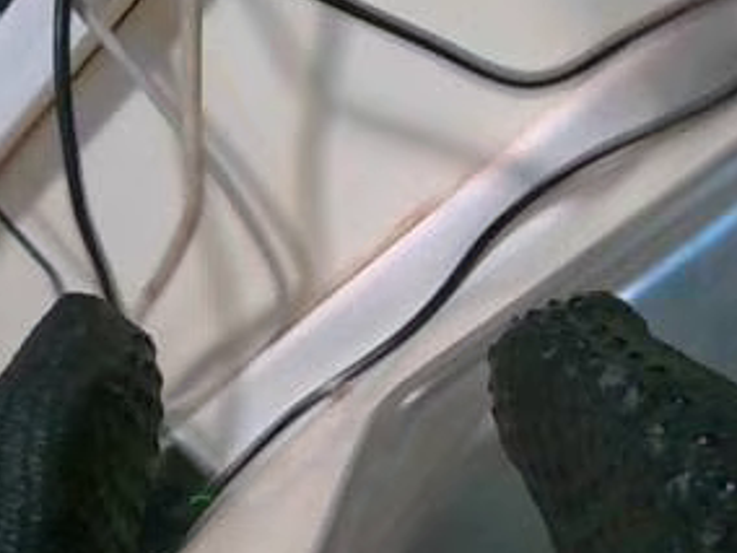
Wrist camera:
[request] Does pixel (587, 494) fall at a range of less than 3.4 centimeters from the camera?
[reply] Nope.
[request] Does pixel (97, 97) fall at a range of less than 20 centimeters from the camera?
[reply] Nope.
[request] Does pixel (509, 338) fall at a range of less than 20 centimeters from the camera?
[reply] Yep.
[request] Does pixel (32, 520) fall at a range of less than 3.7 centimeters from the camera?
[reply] Nope.
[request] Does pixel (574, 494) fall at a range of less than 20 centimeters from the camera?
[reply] Yep.
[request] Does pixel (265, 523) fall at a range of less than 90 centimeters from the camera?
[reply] Yep.
